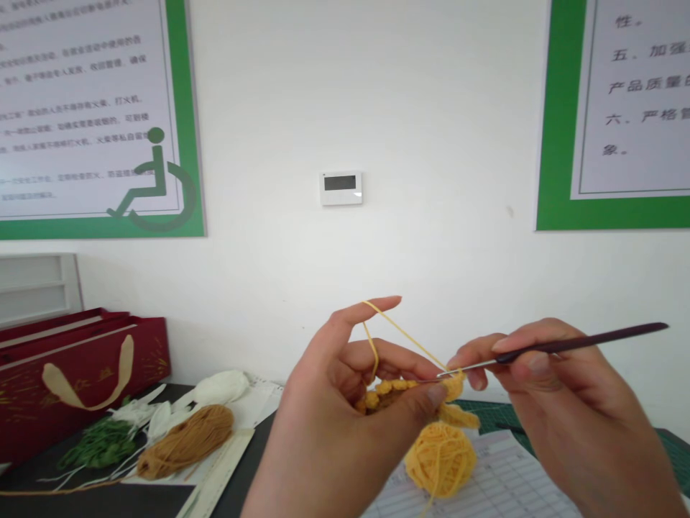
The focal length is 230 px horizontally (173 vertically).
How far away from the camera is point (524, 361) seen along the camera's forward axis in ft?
0.425

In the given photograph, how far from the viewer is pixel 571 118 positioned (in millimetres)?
358

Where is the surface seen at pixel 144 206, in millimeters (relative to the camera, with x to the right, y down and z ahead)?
(-463, -162, 538)

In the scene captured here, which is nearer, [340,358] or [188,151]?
[340,358]

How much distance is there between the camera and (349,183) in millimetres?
448

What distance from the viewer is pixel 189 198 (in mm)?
512

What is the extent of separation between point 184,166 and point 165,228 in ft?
0.627

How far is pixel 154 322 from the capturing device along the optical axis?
593 mm

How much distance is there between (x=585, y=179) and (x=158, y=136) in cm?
84.7

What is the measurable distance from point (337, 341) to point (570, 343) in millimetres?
144

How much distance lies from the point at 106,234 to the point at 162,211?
0.194m

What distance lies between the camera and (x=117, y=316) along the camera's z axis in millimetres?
614

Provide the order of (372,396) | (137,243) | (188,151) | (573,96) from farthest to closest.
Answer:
(137,243) > (188,151) > (573,96) > (372,396)

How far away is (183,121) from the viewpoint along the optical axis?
485 mm

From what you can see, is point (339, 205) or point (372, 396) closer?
point (372, 396)

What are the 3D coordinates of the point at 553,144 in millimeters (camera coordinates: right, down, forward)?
(357, -259, 371)

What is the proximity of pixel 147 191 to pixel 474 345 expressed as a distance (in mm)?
716

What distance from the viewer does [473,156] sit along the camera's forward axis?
1.346 ft

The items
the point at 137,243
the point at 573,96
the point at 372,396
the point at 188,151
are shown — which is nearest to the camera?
the point at 372,396

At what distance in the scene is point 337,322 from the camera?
5.71 inches

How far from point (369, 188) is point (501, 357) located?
412 millimetres

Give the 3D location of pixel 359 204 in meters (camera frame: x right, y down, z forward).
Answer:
(0.031, -0.148, 0.459)

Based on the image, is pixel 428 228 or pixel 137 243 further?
pixel 137 243
